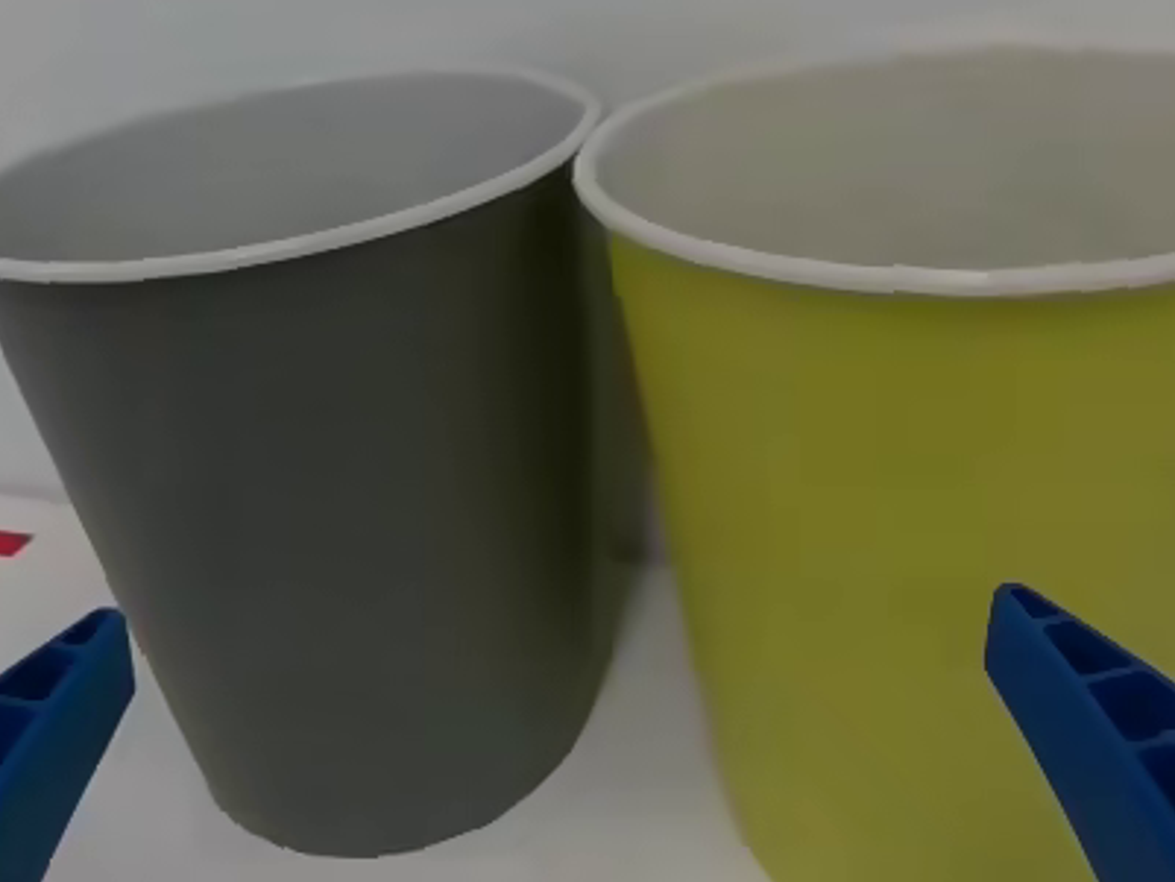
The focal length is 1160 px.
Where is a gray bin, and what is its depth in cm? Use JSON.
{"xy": [332, 458], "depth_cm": 31.6}
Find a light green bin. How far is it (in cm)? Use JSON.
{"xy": [977, 531], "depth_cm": 25.1}
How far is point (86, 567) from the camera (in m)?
0.578
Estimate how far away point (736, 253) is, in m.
0.243
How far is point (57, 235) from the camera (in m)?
0.402
